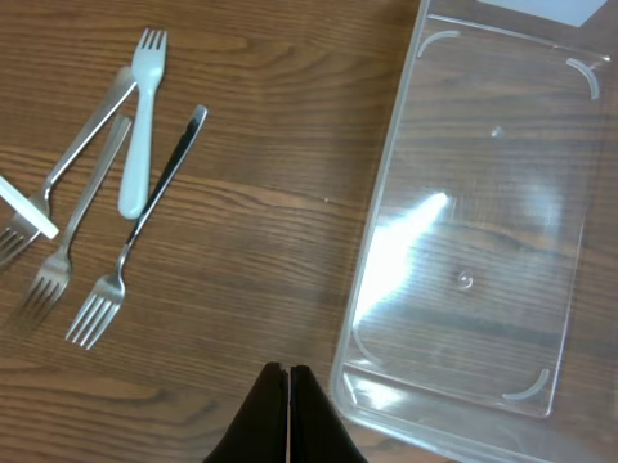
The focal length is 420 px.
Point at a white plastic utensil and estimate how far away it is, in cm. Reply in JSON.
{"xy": [149, 53], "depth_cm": 33.2}
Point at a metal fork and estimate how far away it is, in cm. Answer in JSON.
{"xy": [52, 278], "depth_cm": 31.5}
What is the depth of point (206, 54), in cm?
34.0
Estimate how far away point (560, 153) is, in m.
0.325
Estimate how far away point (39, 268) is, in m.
0.316
